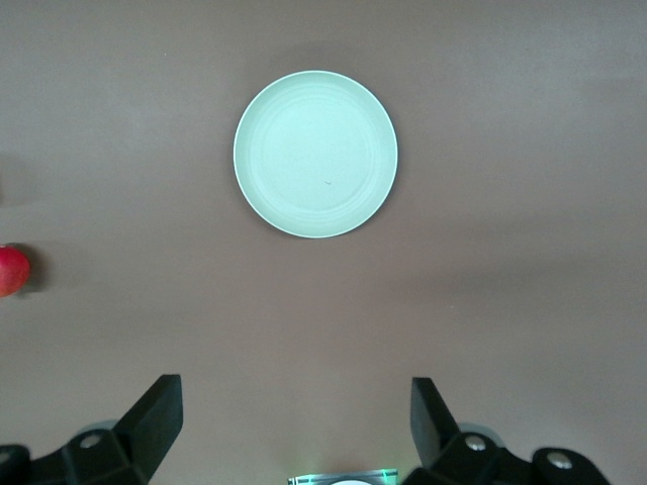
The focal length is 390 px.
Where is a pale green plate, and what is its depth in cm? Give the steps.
Pixel: (315, 146)
Opposite edges: (315, 71), (315, 236)
Size in pixels = 236 − 71 = 165 px
True size ≈ 22.5 cm
Depth = focal length × true size / size in pixels = 390 × 22.5 / 165 = 53.2 cm
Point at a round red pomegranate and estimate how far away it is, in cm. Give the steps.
Pixel: (14, 263)
Opposite edges: (15, 249), (15, 292)
Size in pixels = 292 − 249 = 43 px
True size ≈ 6.3 cm
Depth = focal length × true size / size in pixels = 390 × 6.3 / 43 = 57.1 cm
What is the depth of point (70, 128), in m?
0.549
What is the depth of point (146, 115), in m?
0.545
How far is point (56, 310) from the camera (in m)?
0.612
